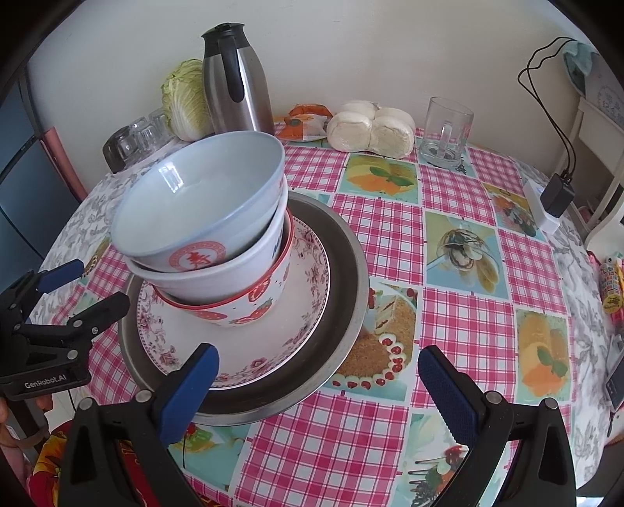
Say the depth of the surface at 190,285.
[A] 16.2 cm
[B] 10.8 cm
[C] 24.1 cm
B
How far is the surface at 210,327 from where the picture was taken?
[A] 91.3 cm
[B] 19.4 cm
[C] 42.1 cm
B
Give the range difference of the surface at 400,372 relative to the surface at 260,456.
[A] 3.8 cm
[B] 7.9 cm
A
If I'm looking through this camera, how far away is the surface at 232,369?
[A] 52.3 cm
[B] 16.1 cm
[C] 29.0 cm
B
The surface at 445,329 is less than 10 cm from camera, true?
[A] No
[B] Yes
A
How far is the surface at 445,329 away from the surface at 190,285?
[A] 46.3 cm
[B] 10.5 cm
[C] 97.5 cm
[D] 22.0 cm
D
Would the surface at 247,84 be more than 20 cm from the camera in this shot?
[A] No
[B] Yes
B
